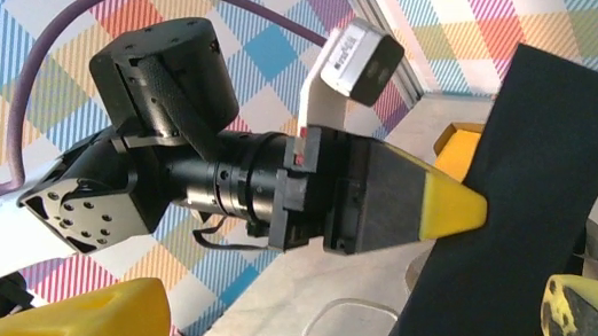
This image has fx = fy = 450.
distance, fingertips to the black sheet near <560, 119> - 7 inches.
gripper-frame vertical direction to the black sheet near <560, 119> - Down.
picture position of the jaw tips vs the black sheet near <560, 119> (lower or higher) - Lower.
